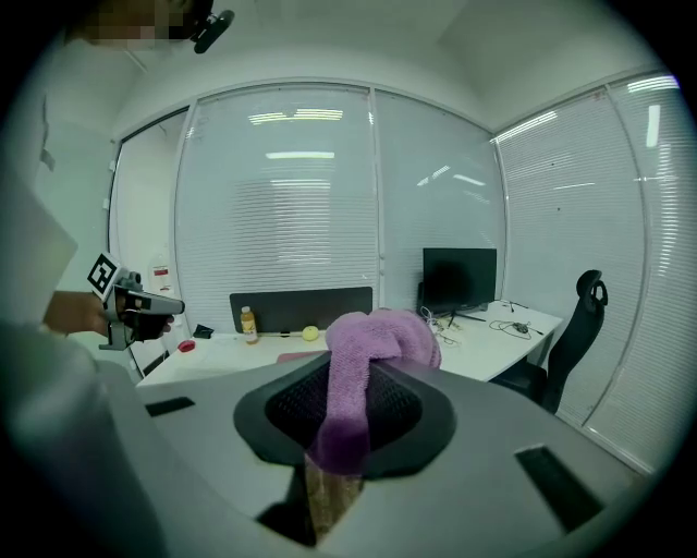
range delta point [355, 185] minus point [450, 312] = -135 mm
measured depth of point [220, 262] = 778 mm
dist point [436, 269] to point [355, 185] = 646 mm
